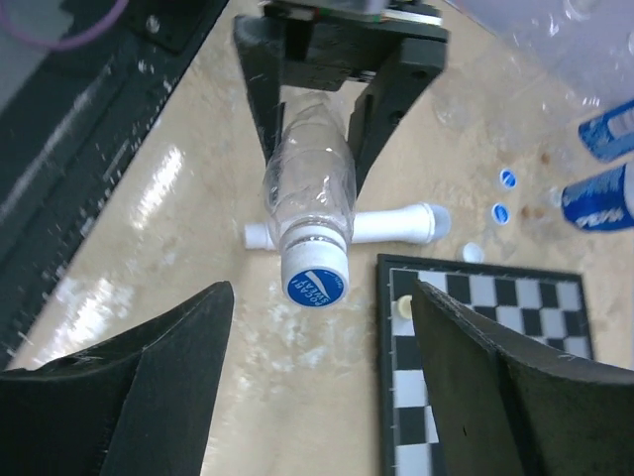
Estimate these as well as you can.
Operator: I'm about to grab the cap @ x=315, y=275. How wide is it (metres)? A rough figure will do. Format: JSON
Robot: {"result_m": 0.03}
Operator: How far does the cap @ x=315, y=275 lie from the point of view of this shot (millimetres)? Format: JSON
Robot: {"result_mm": 164}
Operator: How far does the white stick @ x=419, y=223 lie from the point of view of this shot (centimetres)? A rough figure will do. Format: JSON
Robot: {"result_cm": 42}
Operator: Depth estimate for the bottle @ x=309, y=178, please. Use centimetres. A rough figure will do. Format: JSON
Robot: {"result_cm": 20}
